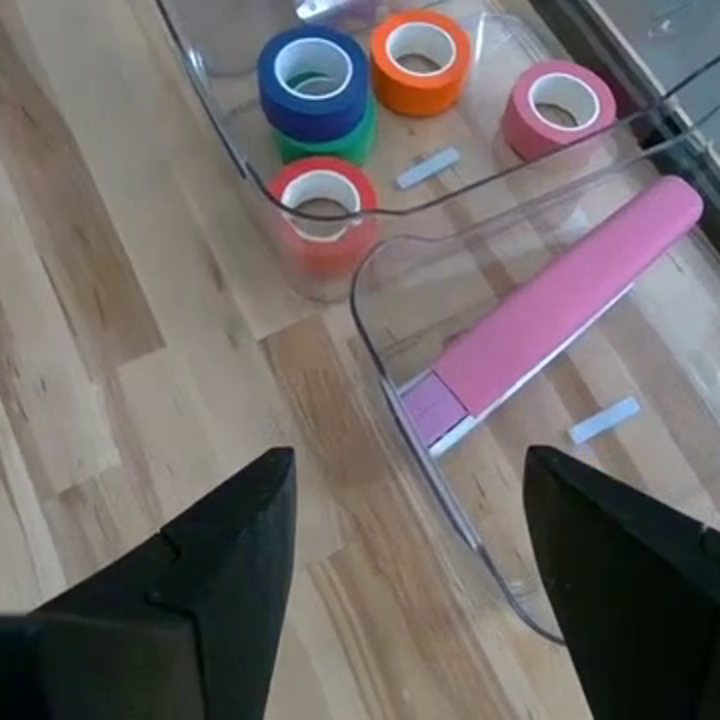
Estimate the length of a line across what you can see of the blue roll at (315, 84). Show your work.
Actual size ≈ 6.0 cm
Edge pixels: (259, 84), (369, 84)
Size in pixels = 369 − 259 = 110 px
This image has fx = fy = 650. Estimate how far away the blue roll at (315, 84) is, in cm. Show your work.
Depth = focal length × actual size / size in pixels = 650 × 6.0 / 110 = 35.5 cm
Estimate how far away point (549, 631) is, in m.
0.314
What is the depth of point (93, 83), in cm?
40.5
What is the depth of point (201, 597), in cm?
6.2
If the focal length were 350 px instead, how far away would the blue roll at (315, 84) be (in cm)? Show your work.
Depth = focal length × actual size / size in pixels = 350 × 6.0 / 110 = 19.1 cm
